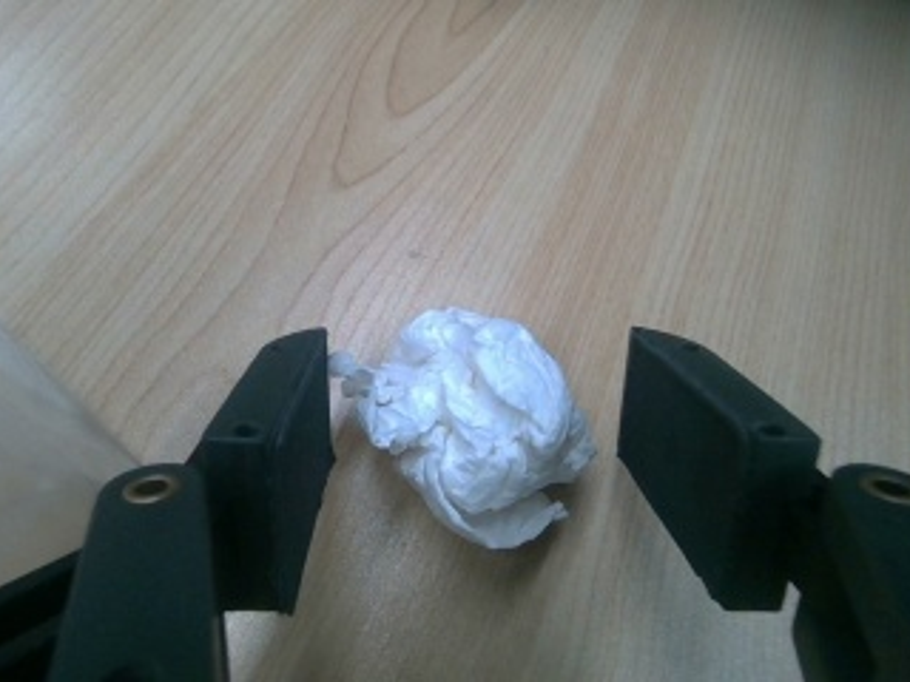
the crumpled white paper ball observed depth:
0.09 metres.
the crumpled white paper ball width across:
0.03 metres.
